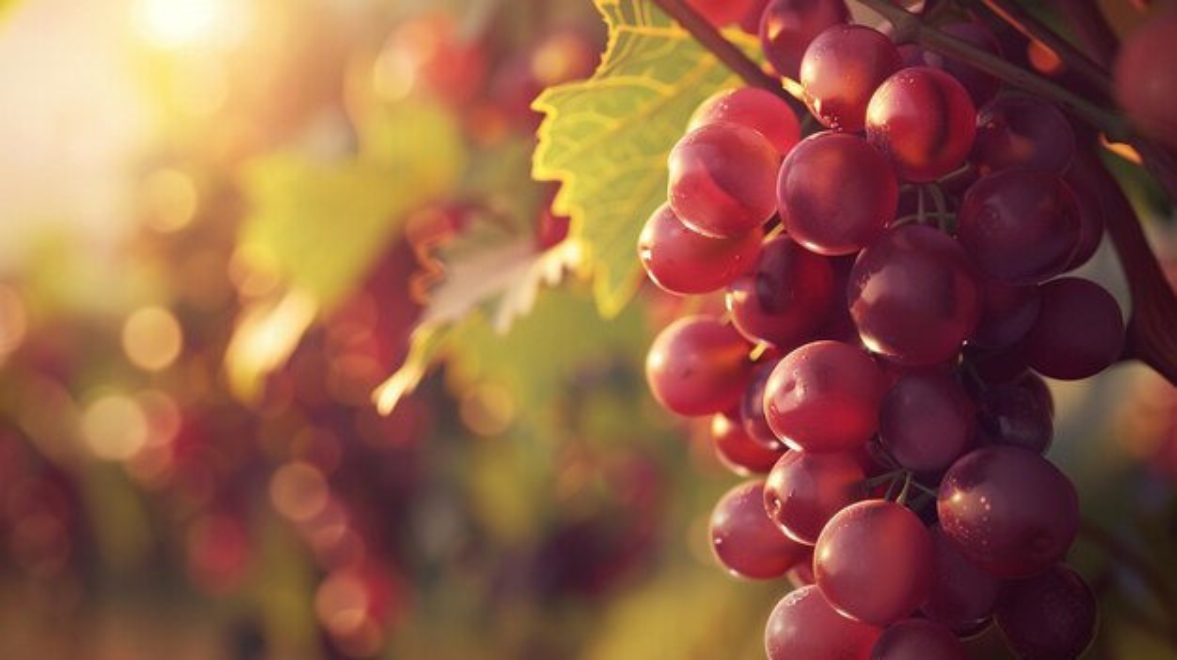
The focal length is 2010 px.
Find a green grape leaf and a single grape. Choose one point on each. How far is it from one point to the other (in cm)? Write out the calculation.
Green grape leaf: pixel (331, 222), depth ≈ 54.6 cm
Single grape: pixel (1008, 510), depth ≈ 29.2 cm
Offset across the image ≈ 14.2 cm
Depth offset = 54.6 - 29.2 = 25.4 cm
Straight-line distance = sqrt(offset across the image^2 + depth offset^2) = sqrt(14.2^2 + 25.4^2) = 29.1 cm
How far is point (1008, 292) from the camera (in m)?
0.31
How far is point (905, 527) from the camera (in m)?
0.30
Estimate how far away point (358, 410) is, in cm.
67.1
